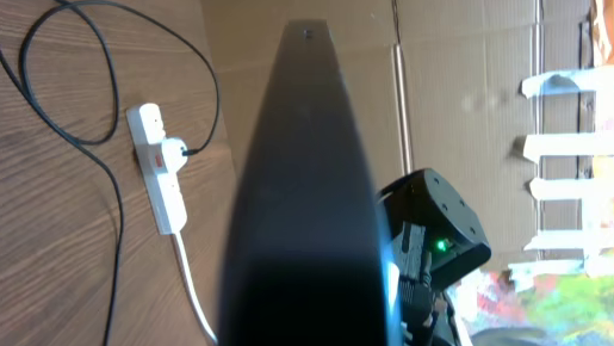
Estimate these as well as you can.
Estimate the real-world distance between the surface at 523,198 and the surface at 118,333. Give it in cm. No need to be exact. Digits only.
91
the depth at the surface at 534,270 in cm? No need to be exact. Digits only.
101
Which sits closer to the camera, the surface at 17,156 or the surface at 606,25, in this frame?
surface at 17,156
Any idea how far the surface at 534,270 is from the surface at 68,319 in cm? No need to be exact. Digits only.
104
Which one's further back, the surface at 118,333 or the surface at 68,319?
surface at 118,333
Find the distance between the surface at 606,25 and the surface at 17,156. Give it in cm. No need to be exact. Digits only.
107
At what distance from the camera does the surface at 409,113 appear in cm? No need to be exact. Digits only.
93
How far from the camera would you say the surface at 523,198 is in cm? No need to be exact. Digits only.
95
